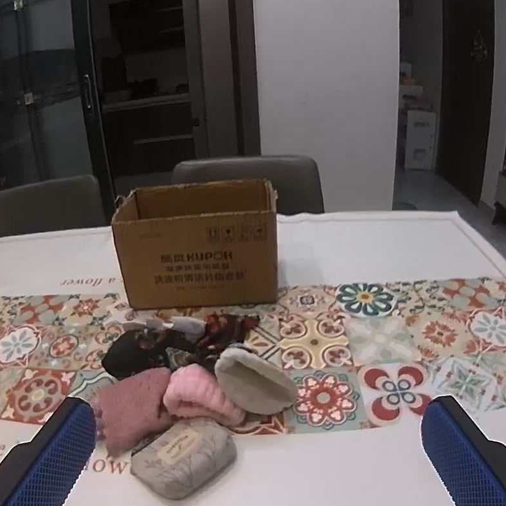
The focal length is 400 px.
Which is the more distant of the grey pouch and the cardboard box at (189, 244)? the cardboard box
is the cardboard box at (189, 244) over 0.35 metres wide no
